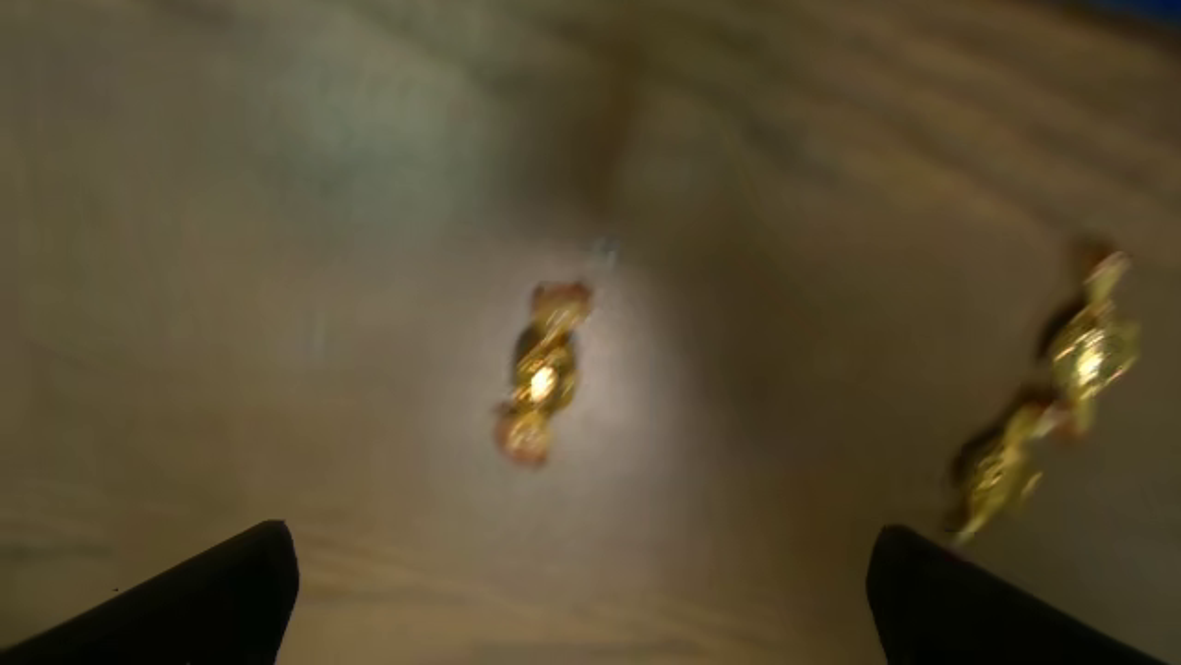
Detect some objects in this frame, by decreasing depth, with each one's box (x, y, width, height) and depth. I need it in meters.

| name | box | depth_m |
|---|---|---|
| gold wrapped candy | [954, 251, 185, 294] | 0.200 |
| gold wrapped candy | [495, 283, 97, 184] | 0.197 |

